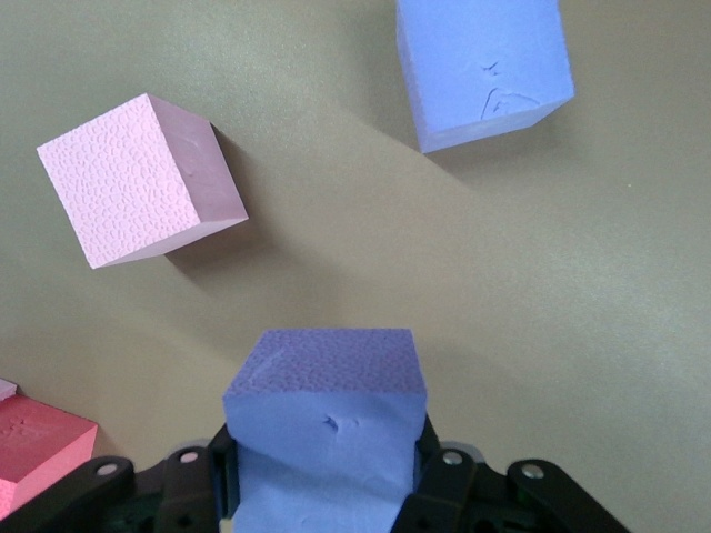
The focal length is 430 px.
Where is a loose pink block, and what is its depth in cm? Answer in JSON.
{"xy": [139, 177], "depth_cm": 19.0}
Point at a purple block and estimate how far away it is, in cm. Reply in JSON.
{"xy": [326, 404], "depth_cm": 12.5}
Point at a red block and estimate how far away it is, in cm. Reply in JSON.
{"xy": [34, 449], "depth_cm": 24.7}
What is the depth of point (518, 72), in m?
0.171
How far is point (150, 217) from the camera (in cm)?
19.2
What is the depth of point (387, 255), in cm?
24.7
